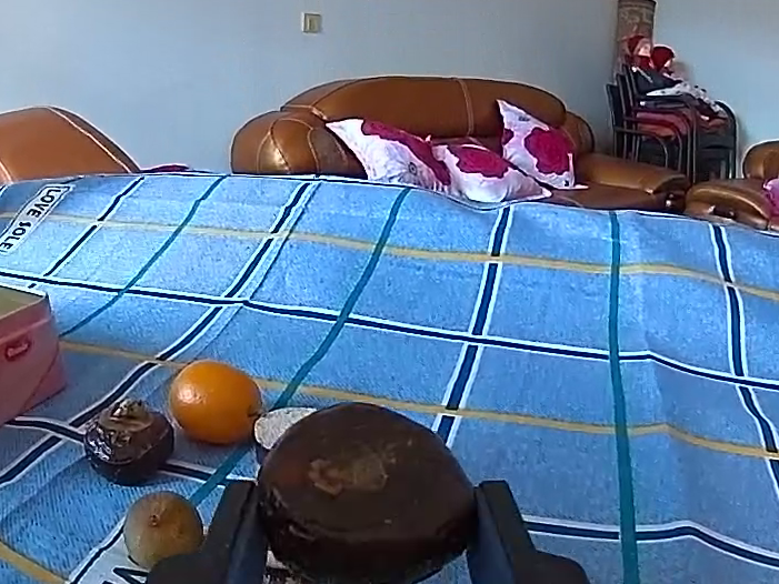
<question>Given the dark shrivelled fruit @ x=130, y=440, is the dark brown round fruit @ x=365, y=497 left or right of it in the image?</question>
<answer>right</answer>
<question>Assess: is the dark brown round fruit @ x=365, y=497 narrow enough for a finger spread of 1.6 centimetres?</question>
<answer>nope</answer>
<question>Horizontal direction for moving the small yellowish fruit @ x=163, y=527 to the dark brown round fruit @ x=365, y=497? (left/right)</question>
<answer>right</answer>
<question>Against the small yellowish fruit @ x=163, y=527 as a reference, what is the depth of the dark brown round fruit @ x=365, y=497 relative to the camera? Answer farther or closer.</question>
<answer>closer</answer>
<question>Is the dark shrivelled fruit @ x=130, y=440 closer to the camera than the dark brown round fruit @ x=365, y=497? Answer closer if so, farther if not.</question>
<answer>farther</answer>
